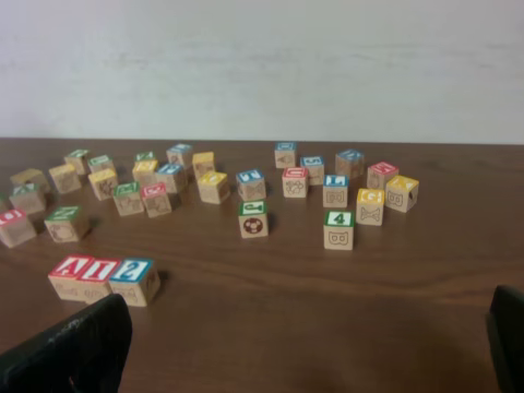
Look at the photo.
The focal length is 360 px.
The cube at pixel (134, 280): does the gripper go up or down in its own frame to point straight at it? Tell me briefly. The gripper should go down.
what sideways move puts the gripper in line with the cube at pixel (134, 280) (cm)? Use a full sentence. The left/right gap between the gripper fingers and the cube at pixel (134, 280) measures 14.5 cm left.
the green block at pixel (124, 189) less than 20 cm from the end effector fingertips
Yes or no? no
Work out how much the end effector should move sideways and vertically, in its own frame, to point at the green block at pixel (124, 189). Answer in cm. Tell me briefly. The gripper should go 22.6 cm left and 10.7 cm down.
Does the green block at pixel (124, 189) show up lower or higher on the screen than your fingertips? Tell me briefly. In the picture, the green block at pixel (124, 189) appears higher than the fingertips.
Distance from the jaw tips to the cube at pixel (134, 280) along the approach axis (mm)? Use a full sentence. The along-axis distance from the fingertips to the cube at pixel (134, 280) works out to 173 mm.
